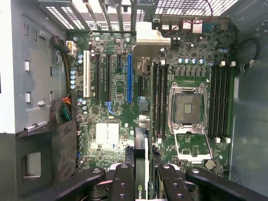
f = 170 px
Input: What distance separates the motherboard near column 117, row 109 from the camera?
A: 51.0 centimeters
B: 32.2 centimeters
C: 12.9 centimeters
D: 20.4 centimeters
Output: B
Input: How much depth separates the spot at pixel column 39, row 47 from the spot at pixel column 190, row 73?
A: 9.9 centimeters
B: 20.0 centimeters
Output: A
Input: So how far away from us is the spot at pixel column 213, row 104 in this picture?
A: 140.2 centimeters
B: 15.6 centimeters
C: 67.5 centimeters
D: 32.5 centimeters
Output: D
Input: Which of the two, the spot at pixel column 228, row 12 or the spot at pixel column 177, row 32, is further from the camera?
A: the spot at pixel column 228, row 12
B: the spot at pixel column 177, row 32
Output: B
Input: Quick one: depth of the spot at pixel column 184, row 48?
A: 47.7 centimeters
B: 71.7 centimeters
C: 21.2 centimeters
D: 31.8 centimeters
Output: D
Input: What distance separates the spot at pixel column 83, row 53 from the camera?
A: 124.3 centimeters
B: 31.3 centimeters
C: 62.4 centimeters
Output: B
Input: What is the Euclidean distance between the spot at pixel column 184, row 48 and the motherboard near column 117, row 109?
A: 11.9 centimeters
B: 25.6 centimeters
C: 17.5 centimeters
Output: C
